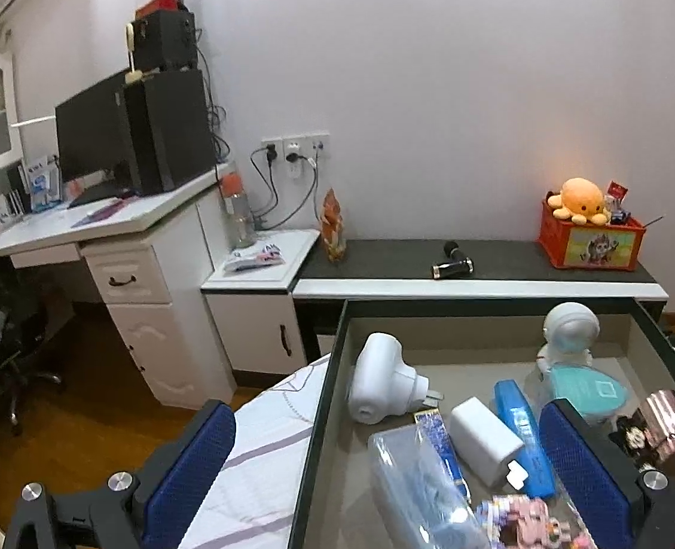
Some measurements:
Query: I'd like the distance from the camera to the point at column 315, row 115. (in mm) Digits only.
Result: 1160
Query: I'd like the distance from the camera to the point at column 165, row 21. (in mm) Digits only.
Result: 836
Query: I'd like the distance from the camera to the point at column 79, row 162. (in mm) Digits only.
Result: 1210
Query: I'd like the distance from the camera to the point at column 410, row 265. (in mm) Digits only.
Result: 1115
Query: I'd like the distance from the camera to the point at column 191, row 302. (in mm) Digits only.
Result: 1061
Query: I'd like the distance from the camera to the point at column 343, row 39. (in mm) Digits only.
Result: 1015
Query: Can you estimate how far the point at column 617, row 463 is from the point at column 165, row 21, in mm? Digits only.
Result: 1281
